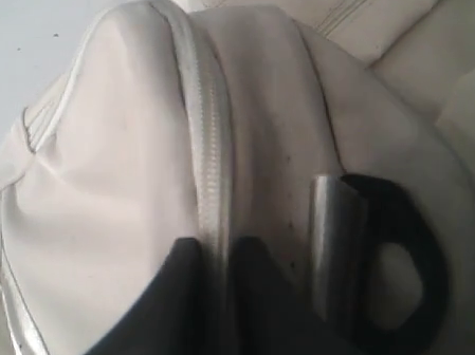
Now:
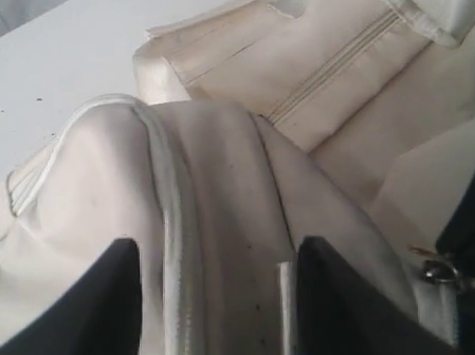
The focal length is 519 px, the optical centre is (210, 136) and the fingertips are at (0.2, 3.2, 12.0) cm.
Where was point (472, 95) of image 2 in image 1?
out of view
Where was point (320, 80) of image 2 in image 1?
out of view
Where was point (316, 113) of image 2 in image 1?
[360, 34]
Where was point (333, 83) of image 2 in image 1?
out of view
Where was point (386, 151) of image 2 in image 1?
[443, 75]
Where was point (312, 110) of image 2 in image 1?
[355, 31]
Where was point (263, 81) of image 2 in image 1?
[298, 1]
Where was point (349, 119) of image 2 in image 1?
[398, 41]
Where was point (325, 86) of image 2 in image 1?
[370, 2]
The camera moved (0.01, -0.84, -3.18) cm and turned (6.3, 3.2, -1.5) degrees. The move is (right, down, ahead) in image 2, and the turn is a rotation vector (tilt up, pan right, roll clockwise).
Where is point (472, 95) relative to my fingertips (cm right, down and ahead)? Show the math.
In image 1: out of view, so can't triangulate
Depth by eye ≈ 32.3 cm
Right of the camera ≈ 16.1 cm
Down from the camera ≈ -2.5 cm
From the fingertips = (right, down, depth) − fingertips = (16.1, -2.5, 32.3) − (0.2, 3.2, 12.0) = (15.9, -5.7, 20.3) cm
Between the fingers? no
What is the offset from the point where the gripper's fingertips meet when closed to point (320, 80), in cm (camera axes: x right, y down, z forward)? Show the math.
In image 1: out of view, so can't triangulate
Depth by eye ≈ 36.6 cm
Right of the camera = (x − centre x) × depth ÷ focal length = (320 − 210) × 36.6 ÷ 519 = 7.8 cm
Down from the camera = (y − centre y) × depth ÷ focal length = (80 − 136) × 36.6 ÷ 519 = -3.9 cm
From the fingertips = (right, down, depth) − fingertips = (7.8, -3.9, 36.6) − (0.2, 3.2, 12.0) = (7.6, -7.1, 24.6) cm
Between the fingers? no
